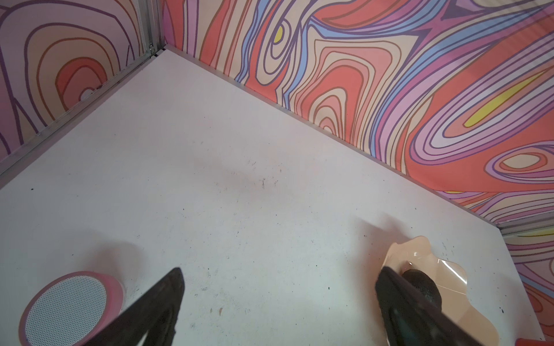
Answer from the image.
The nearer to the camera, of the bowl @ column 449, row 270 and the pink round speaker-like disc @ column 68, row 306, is the pink round speaker-like disc.
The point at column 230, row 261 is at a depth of 11.6 in.
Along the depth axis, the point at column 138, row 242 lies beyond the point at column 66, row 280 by 3.2 in.
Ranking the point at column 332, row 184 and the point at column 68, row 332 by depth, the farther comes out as the point at column 332, row 184.
